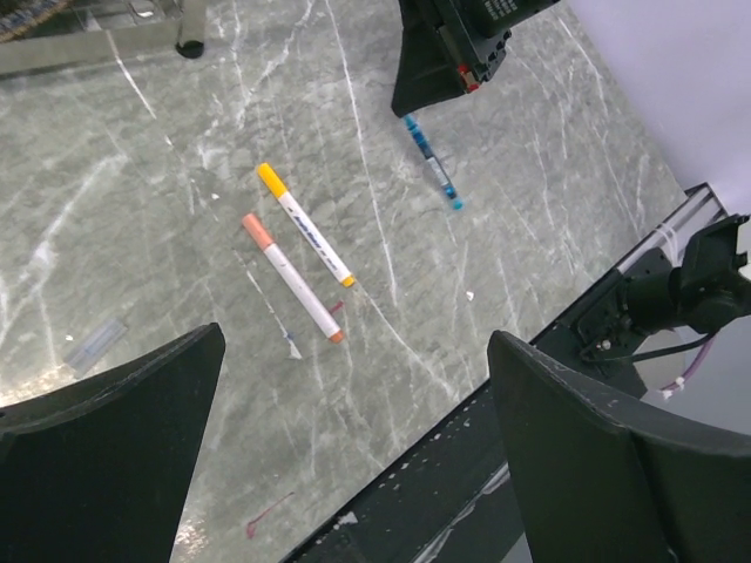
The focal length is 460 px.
Which way along the image's horizontal axis does the white pen seen at column 272, row 181 need to go to meet the blue pen seen at column 447, row 182? Reply with left or right. -> right
Across the image, toward the blue pen seen at column 447, row 182, which way does the orange cap seen at column 251, row 223 need to go? Left or right? -> right
